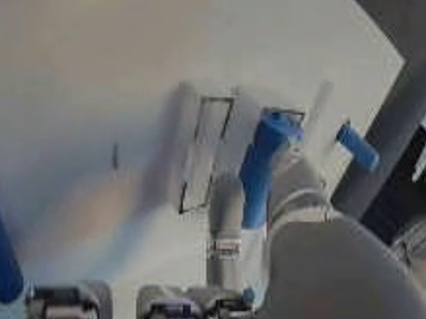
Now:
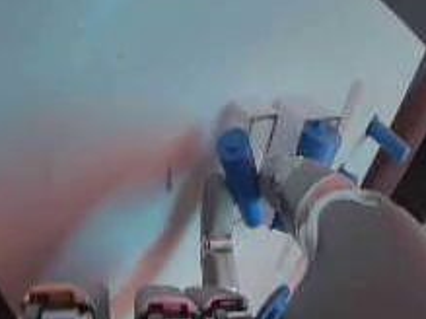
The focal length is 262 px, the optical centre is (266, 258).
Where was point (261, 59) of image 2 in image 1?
[221, 42]
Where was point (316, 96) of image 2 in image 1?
[281, 91]
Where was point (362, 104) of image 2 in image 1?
[332, 105]
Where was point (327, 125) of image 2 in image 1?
[289, 118]
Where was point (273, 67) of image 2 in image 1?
[234, 53]
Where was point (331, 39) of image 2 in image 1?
[300, 34]
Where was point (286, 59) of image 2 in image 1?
[249, 47]
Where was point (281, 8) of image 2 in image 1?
out of view
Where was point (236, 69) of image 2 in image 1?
[193, 49]
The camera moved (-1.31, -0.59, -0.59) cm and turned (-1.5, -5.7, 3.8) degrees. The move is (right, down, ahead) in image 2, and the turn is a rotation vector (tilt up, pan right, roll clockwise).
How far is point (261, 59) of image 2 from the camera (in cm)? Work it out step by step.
Same point in image 1: (221, 42)
Lens distortion: too large to triangulate
Estimated depth ≈ 10.9 cm
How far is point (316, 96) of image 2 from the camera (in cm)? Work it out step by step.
Same point in image 1: (281, 91)
Lens distortion: too large to triangulate
Estimated depth ≈ 15.6 cm
